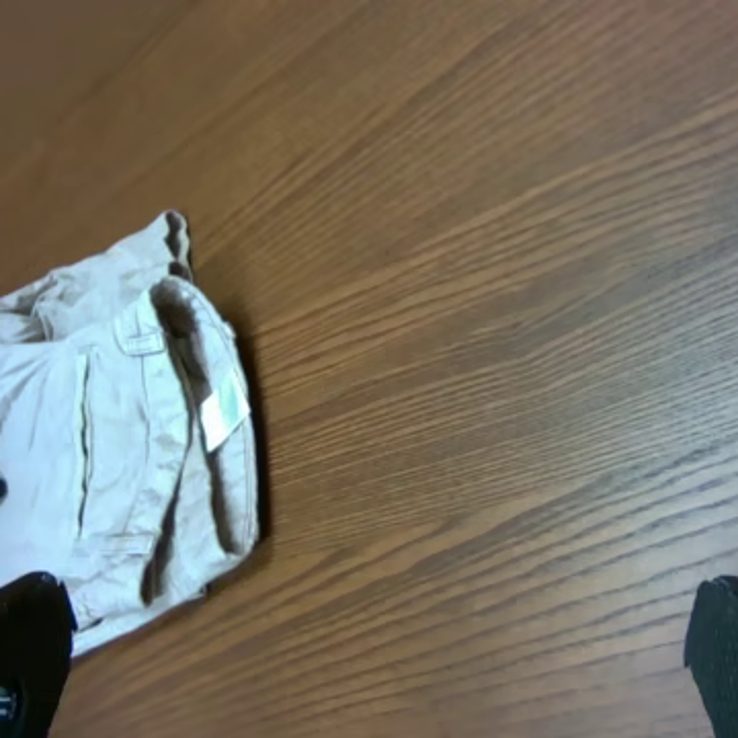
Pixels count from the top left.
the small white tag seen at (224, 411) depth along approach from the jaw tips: 320 mm.
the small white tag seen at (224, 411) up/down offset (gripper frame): 141 mm down.
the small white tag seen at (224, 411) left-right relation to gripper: Left.
